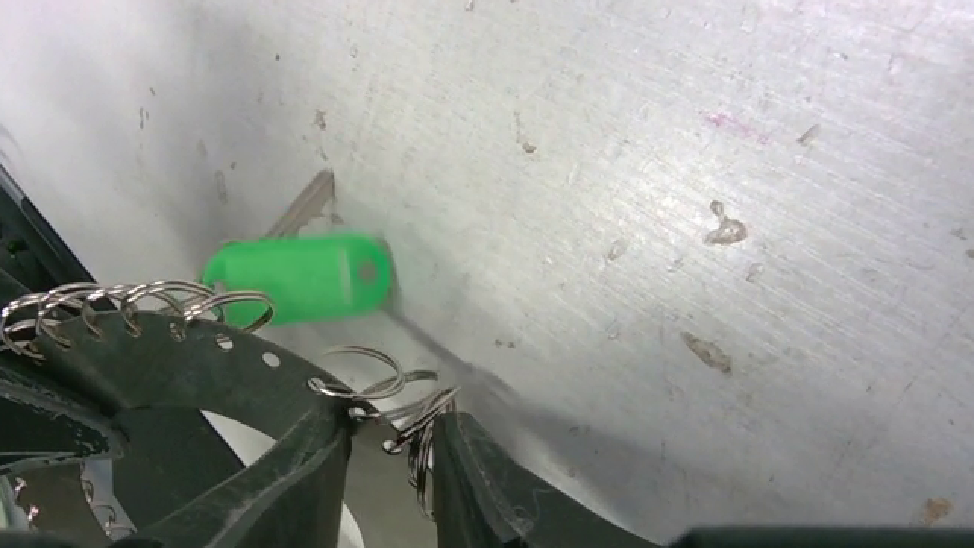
Check the length of the green key. Use millimetres. A rough figure will do. -> roughly 48 mm
Does the green key have a width larger than 10 mm? -> yep
What depth does the camera see the green key at? Use millimetres. A rough figure will do. -> roughly 170 mm
